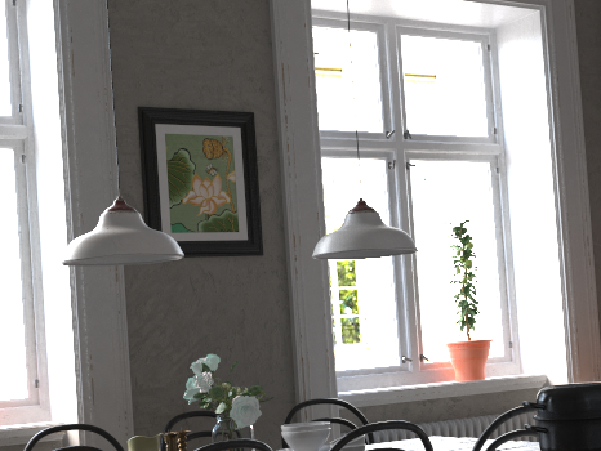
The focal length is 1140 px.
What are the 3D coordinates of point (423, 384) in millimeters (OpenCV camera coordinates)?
(605, 783, 5561)

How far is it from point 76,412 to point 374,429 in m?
1.65

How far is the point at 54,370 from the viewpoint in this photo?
470 cm

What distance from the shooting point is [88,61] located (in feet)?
15.2

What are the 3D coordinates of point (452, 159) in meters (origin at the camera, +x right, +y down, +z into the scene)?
(0.79, -0.35, 5.96)

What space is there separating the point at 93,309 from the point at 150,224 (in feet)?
1.39

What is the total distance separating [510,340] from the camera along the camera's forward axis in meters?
6.00

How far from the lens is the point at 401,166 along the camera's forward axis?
18.9 ft

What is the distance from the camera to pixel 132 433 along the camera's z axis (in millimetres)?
4512

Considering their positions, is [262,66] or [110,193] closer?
[110,193]

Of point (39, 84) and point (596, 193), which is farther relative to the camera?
point (596, 193)

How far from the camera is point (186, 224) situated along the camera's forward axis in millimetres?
4762

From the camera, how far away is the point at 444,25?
236 inches

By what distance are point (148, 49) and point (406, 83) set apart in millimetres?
5722

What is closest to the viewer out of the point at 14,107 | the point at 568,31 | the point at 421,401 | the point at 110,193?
the point at 110,193

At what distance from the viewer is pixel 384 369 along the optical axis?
5.61 meters

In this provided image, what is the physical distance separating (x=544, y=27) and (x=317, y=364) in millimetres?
2180

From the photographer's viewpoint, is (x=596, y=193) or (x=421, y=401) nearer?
(x=421, y=401)

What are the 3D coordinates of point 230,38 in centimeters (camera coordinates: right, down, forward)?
(-30, -80, 497)

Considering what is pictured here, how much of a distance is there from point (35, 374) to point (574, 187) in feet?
9.21

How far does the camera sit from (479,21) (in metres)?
5.99

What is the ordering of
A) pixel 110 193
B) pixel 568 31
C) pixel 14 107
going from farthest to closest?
pixel 568 31 > pixel 14 107 > pixel 110 193

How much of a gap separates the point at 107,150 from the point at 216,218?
1.75ft
